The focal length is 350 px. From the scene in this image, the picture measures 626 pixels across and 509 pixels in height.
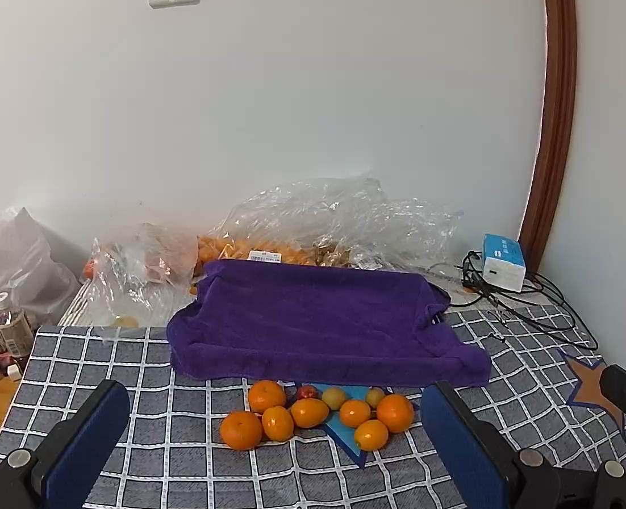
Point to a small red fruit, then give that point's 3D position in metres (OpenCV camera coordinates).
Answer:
[308, 392], at (-0.003, 0.145, 0.351)

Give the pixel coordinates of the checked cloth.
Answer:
(271, 503)

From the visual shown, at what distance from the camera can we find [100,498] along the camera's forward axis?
21.0cm

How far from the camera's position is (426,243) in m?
0.647

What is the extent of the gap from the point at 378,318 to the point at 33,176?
720 millimetres

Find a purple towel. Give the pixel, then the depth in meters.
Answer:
(316,326), 0.470 meters

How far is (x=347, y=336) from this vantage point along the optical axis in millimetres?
456

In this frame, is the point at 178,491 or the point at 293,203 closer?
the point at 178,491

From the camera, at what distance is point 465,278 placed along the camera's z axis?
0.638 m

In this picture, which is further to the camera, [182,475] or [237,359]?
[237,359]

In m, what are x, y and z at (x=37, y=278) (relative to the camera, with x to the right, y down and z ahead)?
(-0.501, 0.034, 0.494)

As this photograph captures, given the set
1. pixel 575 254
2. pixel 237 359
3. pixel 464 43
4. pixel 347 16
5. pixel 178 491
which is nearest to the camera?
pixel 178 491

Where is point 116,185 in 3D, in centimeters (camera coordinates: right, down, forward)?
(-37.5, -14.1, 58.9)

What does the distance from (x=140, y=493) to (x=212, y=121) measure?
22.40 inches

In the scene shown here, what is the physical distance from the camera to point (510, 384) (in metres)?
0.389

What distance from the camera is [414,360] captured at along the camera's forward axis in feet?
1.246

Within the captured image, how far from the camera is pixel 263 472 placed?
27.4 centimetres

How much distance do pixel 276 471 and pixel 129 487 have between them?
14.0 cm

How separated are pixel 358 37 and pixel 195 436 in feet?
2.146

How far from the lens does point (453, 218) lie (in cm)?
63.9
